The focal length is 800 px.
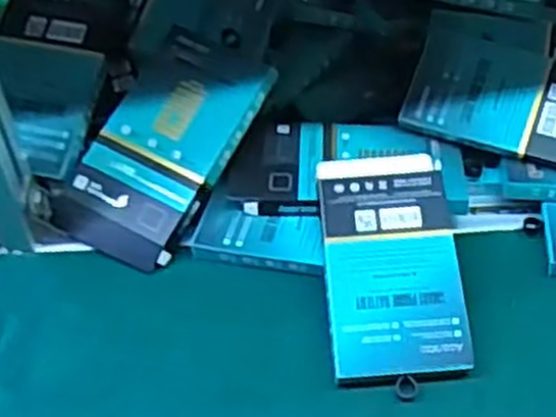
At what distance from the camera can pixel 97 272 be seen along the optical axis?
0.521 metres

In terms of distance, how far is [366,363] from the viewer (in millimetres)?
439

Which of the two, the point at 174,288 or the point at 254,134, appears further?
the point at 254,134

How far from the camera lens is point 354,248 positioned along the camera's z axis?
475 millimetres

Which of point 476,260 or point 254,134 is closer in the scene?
point 476,260

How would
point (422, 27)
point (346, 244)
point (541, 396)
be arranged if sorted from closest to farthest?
point (541, 396) < point (346, 244) < point (422, 27)

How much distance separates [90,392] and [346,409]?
0.452ft

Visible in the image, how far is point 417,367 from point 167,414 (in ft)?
0.449

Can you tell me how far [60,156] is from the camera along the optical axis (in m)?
0.544

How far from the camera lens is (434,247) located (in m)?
0.474

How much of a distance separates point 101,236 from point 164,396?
0.124 meters

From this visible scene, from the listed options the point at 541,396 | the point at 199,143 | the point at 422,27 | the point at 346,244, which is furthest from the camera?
the point at 422,27

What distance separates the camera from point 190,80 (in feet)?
1.764

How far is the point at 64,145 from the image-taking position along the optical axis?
1.793 feet

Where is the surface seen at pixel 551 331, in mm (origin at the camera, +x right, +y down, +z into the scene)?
(164, 74, 461)

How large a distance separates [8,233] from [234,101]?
15.7 cm

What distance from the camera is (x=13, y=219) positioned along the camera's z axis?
514 millimetres

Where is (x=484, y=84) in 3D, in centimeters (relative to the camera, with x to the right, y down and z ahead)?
(14.2, -8.7, 54.7)

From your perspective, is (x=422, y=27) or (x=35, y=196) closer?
(x=35, y=196)

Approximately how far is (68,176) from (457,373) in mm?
273

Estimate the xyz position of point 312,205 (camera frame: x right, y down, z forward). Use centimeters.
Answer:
(2.3, -0.2, 52.1)

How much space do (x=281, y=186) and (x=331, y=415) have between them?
0.159 m

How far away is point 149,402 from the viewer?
1.465 ft
